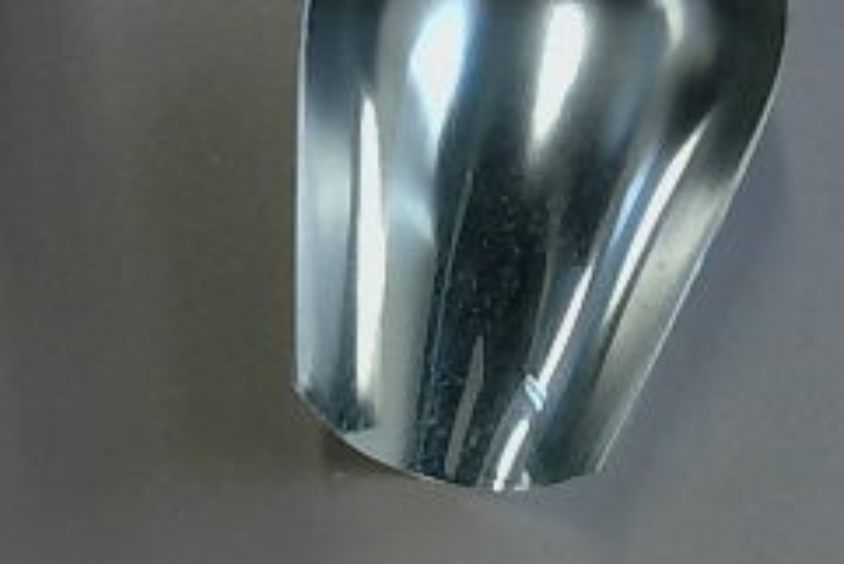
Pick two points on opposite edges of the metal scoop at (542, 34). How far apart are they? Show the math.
True span ≈ 9.6 cm
Edge pixels: (301, 25), (784, 44)
Span in the image = √((784 − 301)² + (44 − 25)²) = 483 px
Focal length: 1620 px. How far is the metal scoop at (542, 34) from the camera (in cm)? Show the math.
Distance from the camera = focal length × true span / span in the image = 1620 × 9.6 / 483 = 32.2 cm
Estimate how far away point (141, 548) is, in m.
0.368
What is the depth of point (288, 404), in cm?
36.6
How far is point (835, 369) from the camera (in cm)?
35.4
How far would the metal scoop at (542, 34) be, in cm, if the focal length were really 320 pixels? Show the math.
Distance from the camera = focal length × true span / span in the image = 320 × 9.6 / 483 = 6.4 cm
